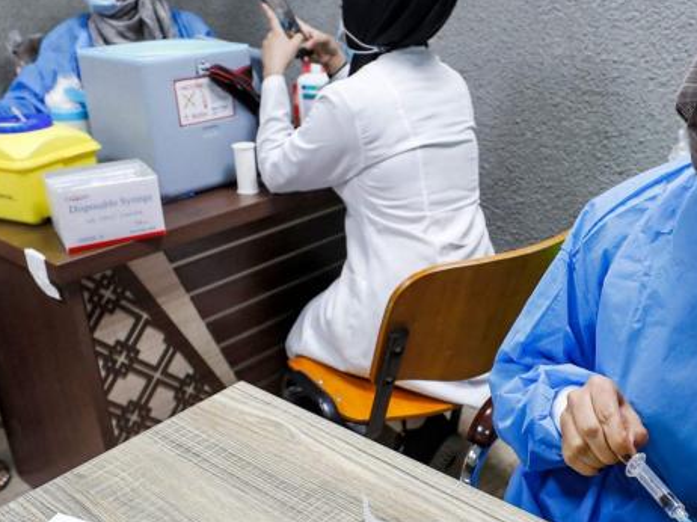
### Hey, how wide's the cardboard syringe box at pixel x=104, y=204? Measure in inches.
7.8 inches

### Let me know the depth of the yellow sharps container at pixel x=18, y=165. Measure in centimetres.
165.7 centimetres

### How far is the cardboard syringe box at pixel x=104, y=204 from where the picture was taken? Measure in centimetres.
159.0 centimetres

